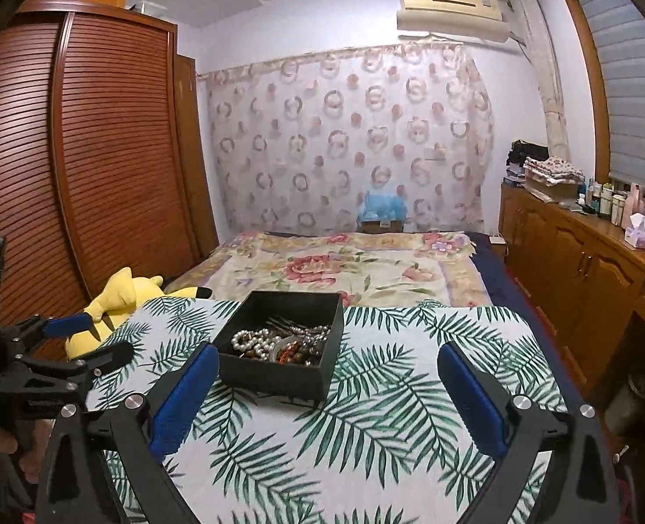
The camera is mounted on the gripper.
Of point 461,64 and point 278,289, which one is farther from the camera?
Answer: The more distant is point 461,64.
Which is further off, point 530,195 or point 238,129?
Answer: I'd go with point 238,129.
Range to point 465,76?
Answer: The depth is 1.48 metres.
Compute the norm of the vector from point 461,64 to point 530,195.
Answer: 1.12 metres
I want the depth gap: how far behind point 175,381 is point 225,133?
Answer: I'd say 1.99 metres.
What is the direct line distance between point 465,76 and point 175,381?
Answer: Close to 2.31 metres.
